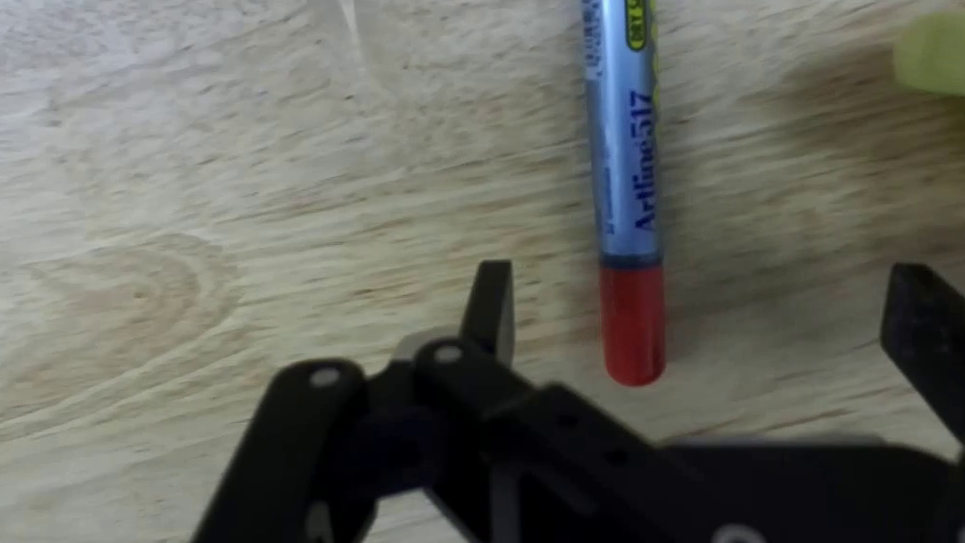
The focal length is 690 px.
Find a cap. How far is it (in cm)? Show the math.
Location: (630, 286)
Endpoints: (602, 327), (664, 324)
Size in the image = √((664 - 602)² + (327 - 324)²) = 62 px
Real size ≈ 1.7 cm
Distance from the camera = focal length × real size / size in the image = 690 × 1.7 / 62 = 18.9 cm
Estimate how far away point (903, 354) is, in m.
0.152
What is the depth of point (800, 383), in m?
0.213
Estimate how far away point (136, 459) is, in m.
0.212
